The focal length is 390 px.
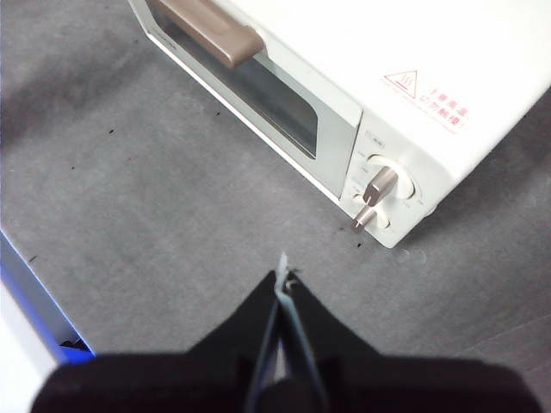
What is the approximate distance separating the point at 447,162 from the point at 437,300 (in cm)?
21.4

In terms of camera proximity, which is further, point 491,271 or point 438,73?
point 491,271

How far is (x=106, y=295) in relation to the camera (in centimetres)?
38.0

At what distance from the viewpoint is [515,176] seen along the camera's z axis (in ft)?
1.327

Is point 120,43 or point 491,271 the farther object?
point 120,43

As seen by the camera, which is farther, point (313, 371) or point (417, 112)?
point (417, 112)

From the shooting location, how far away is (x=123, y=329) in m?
0.370

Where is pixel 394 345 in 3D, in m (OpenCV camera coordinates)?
(0.103, 0.129, 0.359)

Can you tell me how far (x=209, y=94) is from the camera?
1.459 ft

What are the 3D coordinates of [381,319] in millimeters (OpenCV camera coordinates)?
(94, 108, 366)

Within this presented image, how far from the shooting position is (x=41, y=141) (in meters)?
0.432

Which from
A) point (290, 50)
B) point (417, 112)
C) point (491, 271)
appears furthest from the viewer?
point (491, 271)

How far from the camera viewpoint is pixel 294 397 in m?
0.080

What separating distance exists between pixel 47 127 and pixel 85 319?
0.721 feet

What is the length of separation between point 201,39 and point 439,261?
0.293 meters

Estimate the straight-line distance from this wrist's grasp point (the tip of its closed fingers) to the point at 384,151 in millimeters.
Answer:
130

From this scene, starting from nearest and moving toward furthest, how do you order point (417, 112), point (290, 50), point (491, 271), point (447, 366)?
point (447, 366)
point (417, 112)
point (290, 50)
point (491, 271)

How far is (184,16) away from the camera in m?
0.246

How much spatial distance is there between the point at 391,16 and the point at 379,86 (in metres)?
0.046

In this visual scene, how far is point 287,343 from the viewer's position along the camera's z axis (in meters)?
0.108

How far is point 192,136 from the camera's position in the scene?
429 millimetres

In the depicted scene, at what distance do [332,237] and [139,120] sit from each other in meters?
0.251

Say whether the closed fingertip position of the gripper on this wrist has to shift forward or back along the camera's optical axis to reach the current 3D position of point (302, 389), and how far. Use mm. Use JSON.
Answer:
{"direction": "back", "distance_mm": 51}

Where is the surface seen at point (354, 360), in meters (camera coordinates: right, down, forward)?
(0.011, 0.023, 0.058)

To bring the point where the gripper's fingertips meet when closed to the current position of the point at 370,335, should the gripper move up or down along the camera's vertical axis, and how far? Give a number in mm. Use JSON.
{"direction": "down", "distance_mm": 95}

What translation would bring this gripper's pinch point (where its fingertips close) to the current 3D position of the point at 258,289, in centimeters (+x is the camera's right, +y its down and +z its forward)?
(-0.7, -0.2, -2.3)

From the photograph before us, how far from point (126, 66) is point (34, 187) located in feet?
0.558
